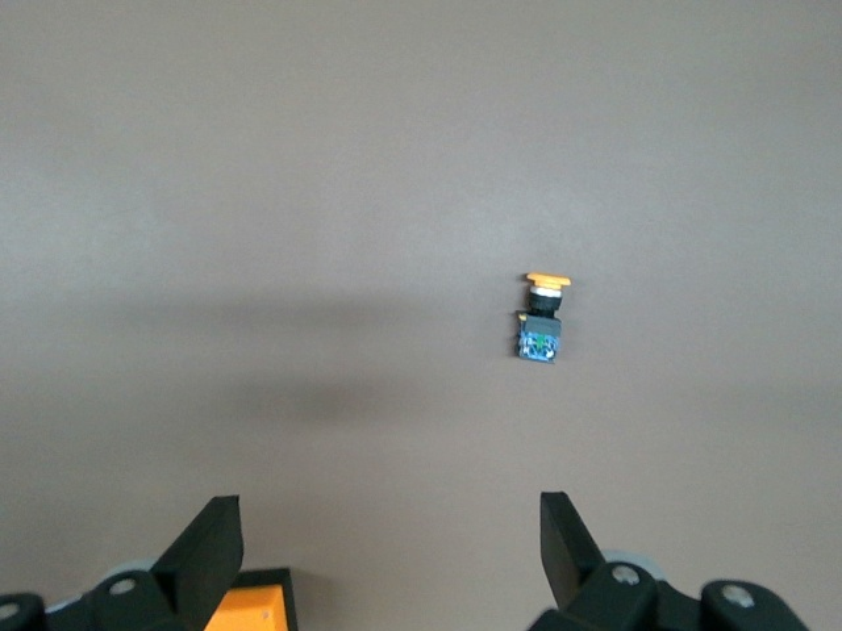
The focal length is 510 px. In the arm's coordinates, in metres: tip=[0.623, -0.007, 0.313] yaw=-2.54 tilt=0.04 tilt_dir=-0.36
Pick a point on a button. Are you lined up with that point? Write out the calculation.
Button: pixel (540, 318)
Going straight down, the gripper lands at: (417, 352)
Error right in the picture ≈ 0.110 m
Error up in the picture ≈ 0.033 m
Picture right, in the arm's axes = (cos(yaw), sin(yaw)) = (cos(-2.54), sin(-2.54)) = (-0.824, -0.566)
Picture up, in the arm's axes = (-sin(yaw), cos(yaw)) = (0.566, -0.824)
Move = error right · picture right + error up · picture up = 0.110 · (-0.824, -0.566) + 0.033 · (0.566, -0.824) = (-0.072, -0.089) m
Target = tip + move = (0.623, -0.007) + (-0.072, -0.089) = (0.551, -0.096) m
Length of the move = √((-0.072)² + (-0.089)²) = 0.114 m
Lined up (within 0.02 m)? 0.114 ≥ 0.02, so no
